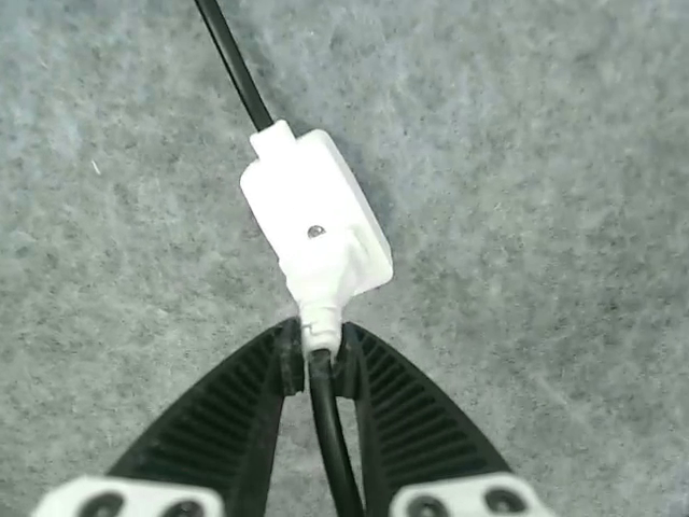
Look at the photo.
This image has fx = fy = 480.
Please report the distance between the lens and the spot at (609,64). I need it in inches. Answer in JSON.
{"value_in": 5.5}
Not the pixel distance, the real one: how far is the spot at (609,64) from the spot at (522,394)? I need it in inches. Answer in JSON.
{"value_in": 4.8}
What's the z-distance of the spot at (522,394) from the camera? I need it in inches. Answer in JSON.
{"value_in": 7.5}
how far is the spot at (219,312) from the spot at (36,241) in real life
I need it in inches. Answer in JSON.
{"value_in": 2.6}
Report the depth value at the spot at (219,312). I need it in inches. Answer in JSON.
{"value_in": 6.9}
